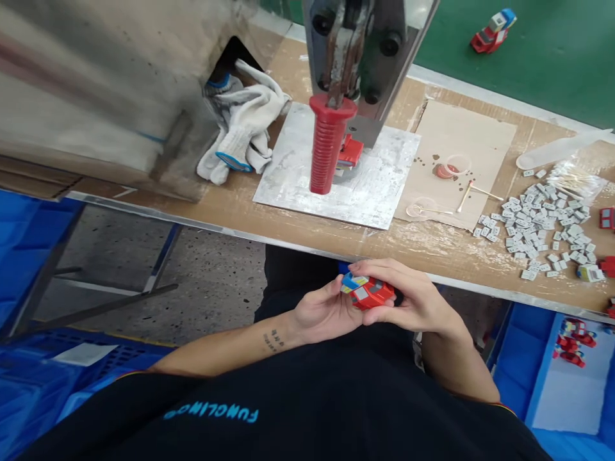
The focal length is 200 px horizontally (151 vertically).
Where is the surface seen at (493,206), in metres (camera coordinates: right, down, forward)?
(0.301, -0.052, 0.268)

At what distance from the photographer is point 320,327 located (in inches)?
9.61

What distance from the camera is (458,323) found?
195 mm

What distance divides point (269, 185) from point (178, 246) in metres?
1.025

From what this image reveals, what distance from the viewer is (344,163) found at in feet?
0.679

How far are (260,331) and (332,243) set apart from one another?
0.571 feet

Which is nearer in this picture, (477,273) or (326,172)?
(326,172)

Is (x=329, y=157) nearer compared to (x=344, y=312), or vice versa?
(x=329, y=157)

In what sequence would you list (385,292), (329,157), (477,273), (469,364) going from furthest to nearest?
(477,273) > (469,364) > (385,292) > (329,157)

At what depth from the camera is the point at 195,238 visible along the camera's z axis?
114.2 centimetres

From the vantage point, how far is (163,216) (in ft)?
1.104

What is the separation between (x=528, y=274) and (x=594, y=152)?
1.032 feet

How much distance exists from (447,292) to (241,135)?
4.123 feet

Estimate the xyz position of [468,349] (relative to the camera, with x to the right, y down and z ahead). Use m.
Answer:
(0.193, 0.191, 0.203)

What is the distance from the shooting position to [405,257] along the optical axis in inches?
11.18

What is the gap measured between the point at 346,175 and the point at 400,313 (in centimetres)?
23.3

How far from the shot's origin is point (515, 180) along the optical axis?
0.266 meters

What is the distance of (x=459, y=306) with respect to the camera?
3.217 feet

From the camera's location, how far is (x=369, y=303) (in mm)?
193

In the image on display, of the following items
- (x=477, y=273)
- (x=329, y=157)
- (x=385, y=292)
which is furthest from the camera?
(x=477, y=273)

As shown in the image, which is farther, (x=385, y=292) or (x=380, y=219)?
(x=380, y=219)

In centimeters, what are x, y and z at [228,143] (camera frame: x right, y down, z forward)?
(-8.3, -12.8, 24.9)

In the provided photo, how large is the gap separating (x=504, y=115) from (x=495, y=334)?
73.2cm
